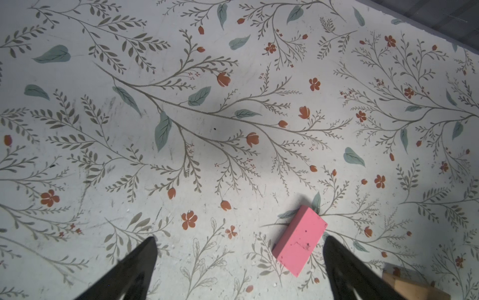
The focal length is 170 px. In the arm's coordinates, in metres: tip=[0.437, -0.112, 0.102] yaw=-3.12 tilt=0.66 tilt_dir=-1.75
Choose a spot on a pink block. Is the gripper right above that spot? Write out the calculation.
Pink block: at (297, 244)
Going straight down, the gripper lands at: (225, 217)
Gap right in the picture ≈ 0.072 m
Gap up in the picture ≈ -0.025 m
Picture right, in the arm's axes = (cos(yaw), sin(yaw)) = (cos(-3.12), sin(-3.12)) = (-1.000, -0.022)
Picture up, in the arm's axes = (-sin(yaw), cos(yaw)) = (0.022, -1.000)
Move = gap right * picture right + gap up * picture up = 0.072 * (-1.000, -0.022) + (-0.025) * (0.022, -1.000) = (-0.073, 0.023) m
New position = tip + move = (0.437, -0.112) + (-0.073, 0.023) = (0.364, -0.089) m
Distance to move = sqrt((-0.073)^2 + 0.023^2) = 0.077 m
Lined up (within 0.02 m)? 0.077 >= 0.02, so no
